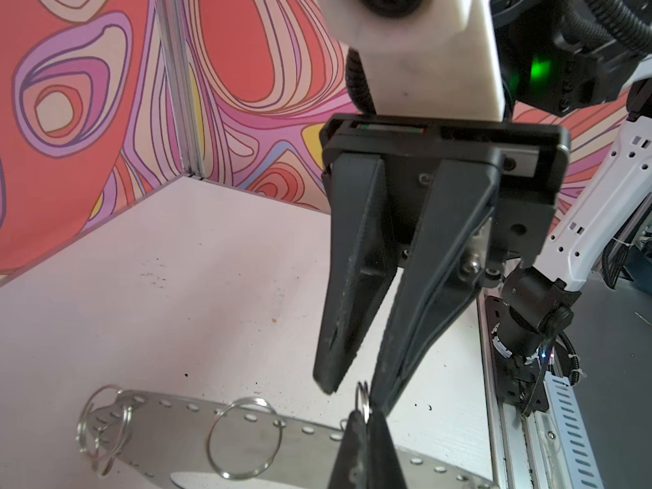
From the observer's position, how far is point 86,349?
451 millimetres

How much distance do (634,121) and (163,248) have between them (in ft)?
2.33

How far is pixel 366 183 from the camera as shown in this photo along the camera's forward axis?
4.71 inches

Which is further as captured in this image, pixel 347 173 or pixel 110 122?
pixel 110 122

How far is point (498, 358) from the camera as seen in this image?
452 mm

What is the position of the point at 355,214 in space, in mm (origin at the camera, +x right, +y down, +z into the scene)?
(11, -10, 117)

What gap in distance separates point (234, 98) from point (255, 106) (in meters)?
0.05

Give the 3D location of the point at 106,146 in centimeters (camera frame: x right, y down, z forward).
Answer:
(-41.3, -17.4, 67.5)

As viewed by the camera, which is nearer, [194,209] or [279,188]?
[194,209]

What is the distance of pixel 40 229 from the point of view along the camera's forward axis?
59.9 centimetres

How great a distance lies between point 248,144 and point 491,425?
0.74m

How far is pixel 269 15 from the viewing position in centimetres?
65.4

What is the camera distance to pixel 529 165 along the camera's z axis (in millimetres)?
112

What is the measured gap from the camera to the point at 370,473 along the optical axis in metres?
0.07

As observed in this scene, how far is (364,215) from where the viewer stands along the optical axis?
0.380 ft

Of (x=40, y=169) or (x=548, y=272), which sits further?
(x=40, y=169)

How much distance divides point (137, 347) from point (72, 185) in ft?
1.13
